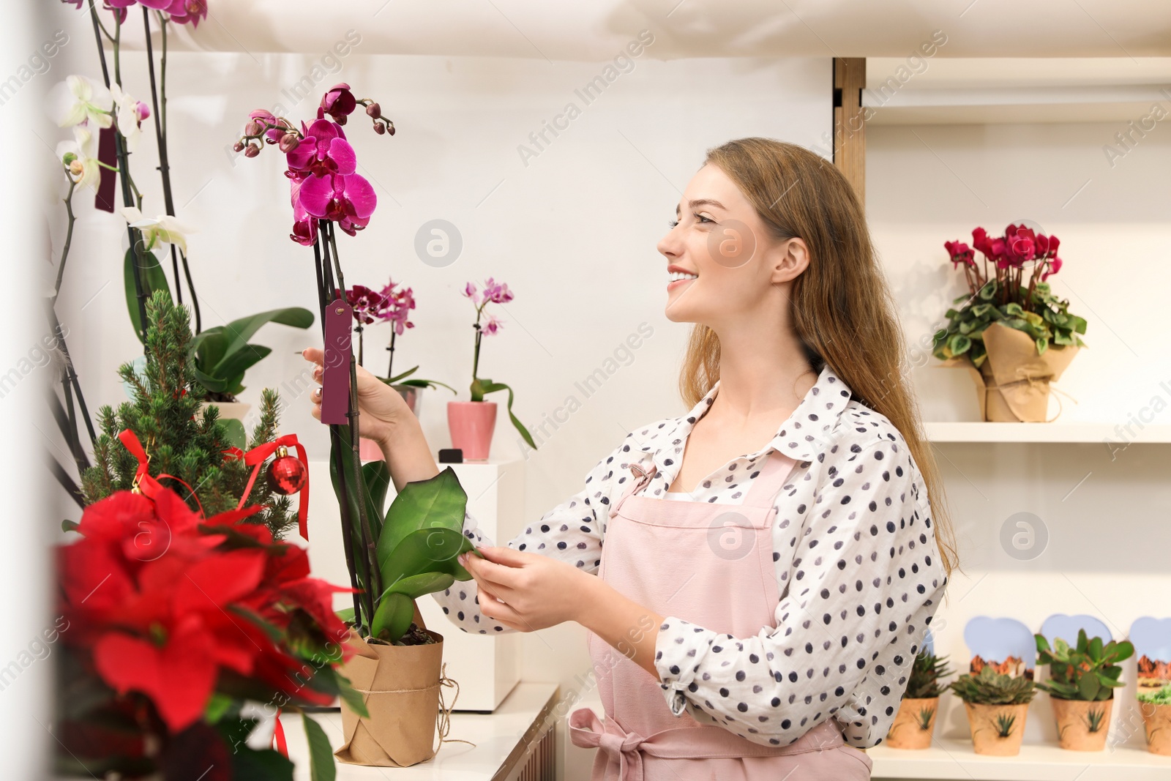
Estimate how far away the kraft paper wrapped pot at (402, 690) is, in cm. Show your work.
Endpoints: (354, 631), (355, 764)
True size ≈ 14.9 cm
Size in the image = √((355 - 354)² + (764 - 631)²) = 133 px
Focal length ≈ 900 px
Distance = focal length · true size / size in the image = 900 · 14.9 / 133 = 100.8 cm
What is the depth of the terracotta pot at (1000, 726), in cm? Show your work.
Endpoints: (964, 706), (1028, 706)
True size ≈ 10.6 cm
Size in the image = 1028 - 964 = 64 px
Distance = focal length · true size / size in the image = 900 · 10.6 / 64 = 149.1 cm
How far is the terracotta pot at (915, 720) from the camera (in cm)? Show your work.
Endpoints: (887, 745), (938, 698)
True size ≈ 11.6 cm
Size in the image = √((938 - 887)² + (745 - 698)²) = 69 px
Distance = focal length · true size / size in the image = 900 · 11.6 / 69 = 151.3 cm
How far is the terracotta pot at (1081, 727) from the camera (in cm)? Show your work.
Endpoints: (1050, 700), (1113, 699)
True size ≈ 10.7 cm
Size in the image = √((1113 - 1050)² + (700 - 699)²) = 63 px
Distance = focal length · true size / size in the image = 900 · 10.7 / 63 = 152.9 cm
